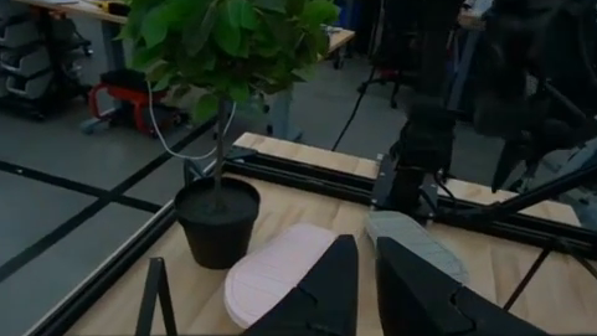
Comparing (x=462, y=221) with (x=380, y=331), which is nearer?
(x=380, y=331)

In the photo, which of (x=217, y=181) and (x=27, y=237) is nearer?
(x=217, y=181)

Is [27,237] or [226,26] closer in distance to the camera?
[226,26]

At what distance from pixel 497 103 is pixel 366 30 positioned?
542.9 centimetres

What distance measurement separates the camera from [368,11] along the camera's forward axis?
5.363 meters

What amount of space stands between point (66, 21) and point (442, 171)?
3.334m

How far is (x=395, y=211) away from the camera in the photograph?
73.5 cm

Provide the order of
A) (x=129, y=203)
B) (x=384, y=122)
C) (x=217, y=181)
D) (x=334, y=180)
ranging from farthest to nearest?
(x=384, y=122), (x=129, y=203), (x=334, y=180), (x=217, y=181)

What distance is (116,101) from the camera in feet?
10.207

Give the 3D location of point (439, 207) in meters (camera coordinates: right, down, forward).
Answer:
(0.274, 0.077, 0.754)

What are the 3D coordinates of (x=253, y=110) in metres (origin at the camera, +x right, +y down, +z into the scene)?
(-0.362, -0.469, 3.400)

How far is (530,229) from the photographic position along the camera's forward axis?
0.730 m

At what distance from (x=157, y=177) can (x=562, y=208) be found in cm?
222.7

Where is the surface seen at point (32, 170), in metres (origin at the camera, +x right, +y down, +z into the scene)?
(-1.561, 0.019, 2.483)

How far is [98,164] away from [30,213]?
54.9 centimetres

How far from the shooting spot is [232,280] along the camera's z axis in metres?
0.495

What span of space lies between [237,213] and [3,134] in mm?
2935

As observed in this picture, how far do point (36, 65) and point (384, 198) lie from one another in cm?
307.0

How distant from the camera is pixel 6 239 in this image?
6.397 ft

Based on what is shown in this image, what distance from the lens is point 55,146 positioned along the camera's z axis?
9.046 ft

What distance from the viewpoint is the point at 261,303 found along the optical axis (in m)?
0.466

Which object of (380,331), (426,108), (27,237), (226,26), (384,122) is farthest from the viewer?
(384,122)

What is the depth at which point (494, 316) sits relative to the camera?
60 mm
